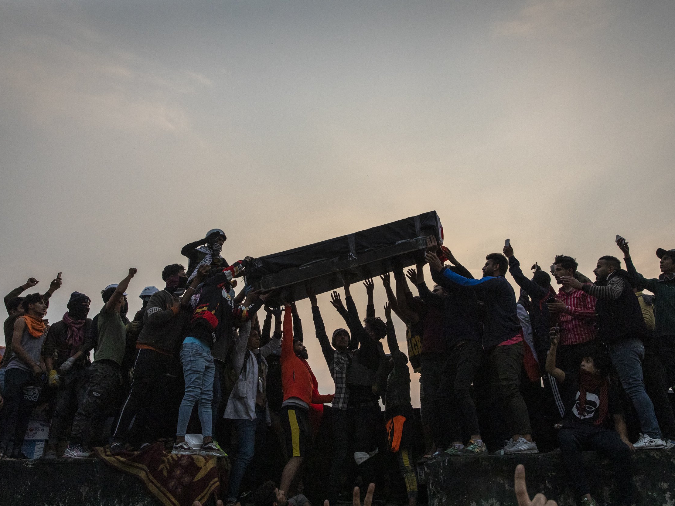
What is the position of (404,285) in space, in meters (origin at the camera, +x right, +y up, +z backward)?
(0.88, -0.43, -7.36)

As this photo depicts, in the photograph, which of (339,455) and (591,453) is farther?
(339,455)

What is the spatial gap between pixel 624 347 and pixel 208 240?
17.2 feet

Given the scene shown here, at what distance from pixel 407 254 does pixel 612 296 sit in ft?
8.01

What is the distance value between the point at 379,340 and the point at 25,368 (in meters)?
4.49

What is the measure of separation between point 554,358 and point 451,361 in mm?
1102

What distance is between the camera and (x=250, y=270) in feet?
24.8

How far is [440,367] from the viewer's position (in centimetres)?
680

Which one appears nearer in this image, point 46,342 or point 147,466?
point 147,466

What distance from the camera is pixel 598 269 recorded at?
6.92 meters

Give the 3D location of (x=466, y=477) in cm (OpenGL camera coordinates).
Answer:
(126, -218, -546)

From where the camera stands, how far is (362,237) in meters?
7.37

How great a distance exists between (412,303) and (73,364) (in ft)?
14.3

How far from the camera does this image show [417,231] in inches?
285

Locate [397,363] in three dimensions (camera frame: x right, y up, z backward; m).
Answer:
(0.75, -1.39, -7.09)

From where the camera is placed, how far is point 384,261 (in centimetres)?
740

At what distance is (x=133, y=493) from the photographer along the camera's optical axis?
586cm

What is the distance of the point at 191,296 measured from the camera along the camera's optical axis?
6.95m

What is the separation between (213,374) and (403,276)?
2724 mm

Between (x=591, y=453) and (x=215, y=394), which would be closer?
(x=591, y=453)

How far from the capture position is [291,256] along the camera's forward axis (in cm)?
751
